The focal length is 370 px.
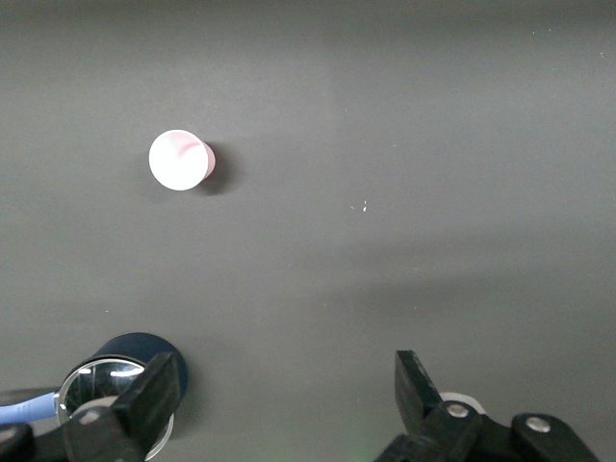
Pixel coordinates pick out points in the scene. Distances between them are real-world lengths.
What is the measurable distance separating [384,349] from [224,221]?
0.335 meters

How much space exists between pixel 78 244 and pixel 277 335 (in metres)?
0.347

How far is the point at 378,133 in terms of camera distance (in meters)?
0.552

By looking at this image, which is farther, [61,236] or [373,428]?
[373,428]

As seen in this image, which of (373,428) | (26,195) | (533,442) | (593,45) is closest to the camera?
(533,442)

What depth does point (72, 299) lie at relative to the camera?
601 millimetres

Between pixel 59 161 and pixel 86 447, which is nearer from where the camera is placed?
pixel 86 447

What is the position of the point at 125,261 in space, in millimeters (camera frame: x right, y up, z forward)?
(-295, -42, 589)

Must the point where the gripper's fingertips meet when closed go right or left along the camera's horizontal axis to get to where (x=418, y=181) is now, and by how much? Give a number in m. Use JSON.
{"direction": "right", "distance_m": 0.172}

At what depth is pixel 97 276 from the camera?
594 millimetres

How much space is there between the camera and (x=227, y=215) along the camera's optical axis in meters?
0.576

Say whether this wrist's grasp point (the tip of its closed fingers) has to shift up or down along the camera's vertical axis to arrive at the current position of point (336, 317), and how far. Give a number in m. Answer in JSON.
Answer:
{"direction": "down", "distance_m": 0.072}

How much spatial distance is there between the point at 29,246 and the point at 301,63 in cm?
50.9

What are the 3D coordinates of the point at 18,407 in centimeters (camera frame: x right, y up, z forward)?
(-46.5, -27.4, 58.9)

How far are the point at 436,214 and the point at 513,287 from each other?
0.180 m

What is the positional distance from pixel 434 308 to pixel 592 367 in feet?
0.975

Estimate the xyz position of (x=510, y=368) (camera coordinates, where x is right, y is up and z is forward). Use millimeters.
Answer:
(339, -227, 629)

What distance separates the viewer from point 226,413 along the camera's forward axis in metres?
0.644

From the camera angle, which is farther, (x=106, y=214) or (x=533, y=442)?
(x=106, y=214)

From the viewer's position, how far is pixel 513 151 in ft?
1.827

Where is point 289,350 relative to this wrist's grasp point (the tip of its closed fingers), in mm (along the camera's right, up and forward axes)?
(-27, -131, 457)

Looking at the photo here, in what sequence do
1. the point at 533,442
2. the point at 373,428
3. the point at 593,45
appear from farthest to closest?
the point at 373,428
the point at 593,45
the point at 533,442

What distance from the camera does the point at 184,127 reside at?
55.0 centimetres

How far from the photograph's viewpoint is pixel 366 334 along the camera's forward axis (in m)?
0.616

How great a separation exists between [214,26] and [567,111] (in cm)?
52.7

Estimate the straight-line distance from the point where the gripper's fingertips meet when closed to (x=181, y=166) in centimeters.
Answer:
40.9

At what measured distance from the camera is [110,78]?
21.04 inches
